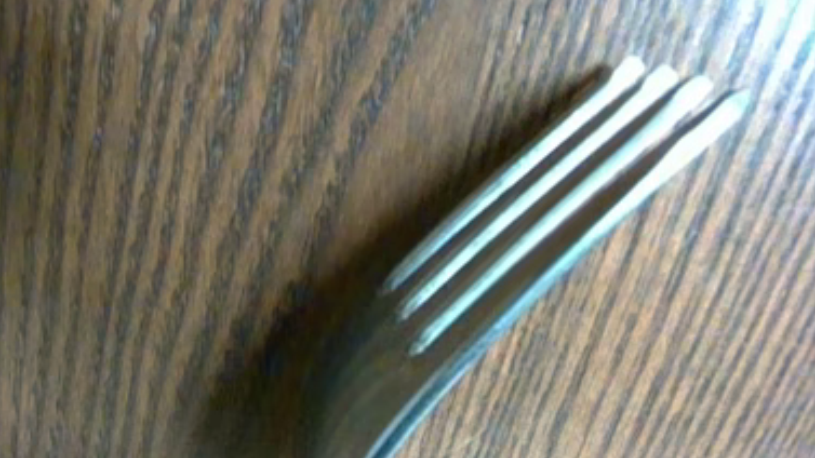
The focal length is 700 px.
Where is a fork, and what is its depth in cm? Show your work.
Location: (604, 158)
Edges: (431, 235), (518, 316)
Size in pixels = sqrt((518 - 431)^2 + (316 - 235)^2) = 119 px
Actual size ≈ 1.4 cm
Depth = focal length * actual size / size in pixels = 700 * 1.4 / 119 = 8.2 cm
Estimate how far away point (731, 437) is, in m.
0.088
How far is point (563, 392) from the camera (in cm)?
8.8
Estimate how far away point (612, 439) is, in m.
0.090
